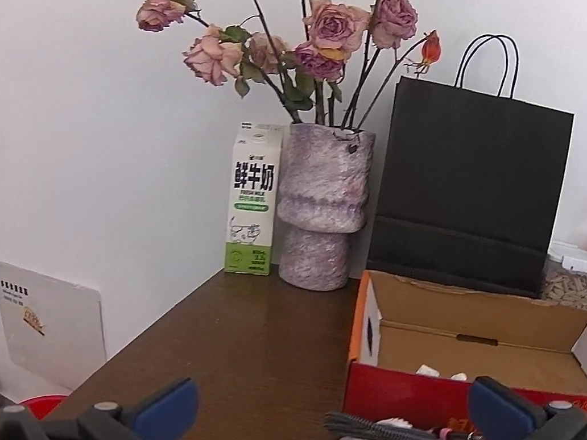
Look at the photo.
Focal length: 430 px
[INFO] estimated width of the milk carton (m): 0.069
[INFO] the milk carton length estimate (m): 0.229
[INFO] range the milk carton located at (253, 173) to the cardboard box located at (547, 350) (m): 0.488
